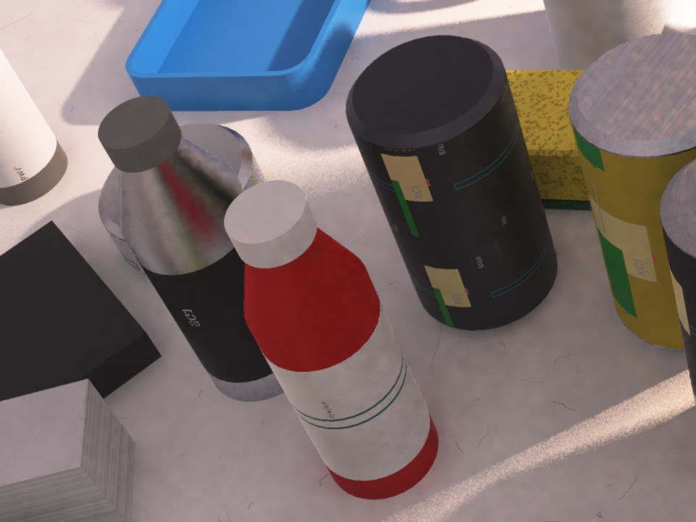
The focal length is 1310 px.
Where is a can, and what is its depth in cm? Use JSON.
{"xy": [454, 180], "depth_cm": 51.6}
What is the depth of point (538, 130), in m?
0.61
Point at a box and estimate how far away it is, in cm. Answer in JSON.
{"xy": [63, 322], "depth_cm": 64.4}
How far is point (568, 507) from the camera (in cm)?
51.6
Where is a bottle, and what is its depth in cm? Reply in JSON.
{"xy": [186, 240], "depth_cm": 52.4}
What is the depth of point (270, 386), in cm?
59.3
